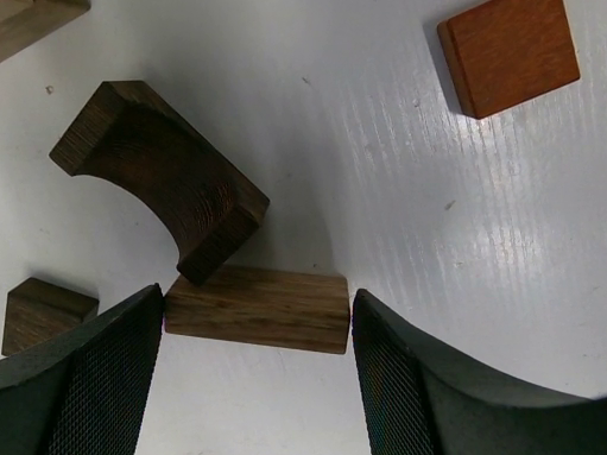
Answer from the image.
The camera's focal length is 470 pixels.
Which one's nearer, the small dark block located at (x=44, y=315) or the brown oblong block located at (x=258, y=309)?
Answer: The brown oblong block
How far are the brown oblong block located at (x=258, y=309) and the small dark block located at (x=44, y=315) from each other? Round it. Spell it out.
Answer: Nine centimetres
the camera and the dark arch block located at (x=163, y=174) more than 9 centimetres apart? (yes/no)
Answer: Yes
Is the point at (x=457, y=365) nearer the camera than the point at (x=311, y=126), or is it the reverse?
Answer: The point at (x=457, y=365)
the point at (x=361, y=324) further from lens than the point at (x=569, y=164)
(yes/no)
Answer: No
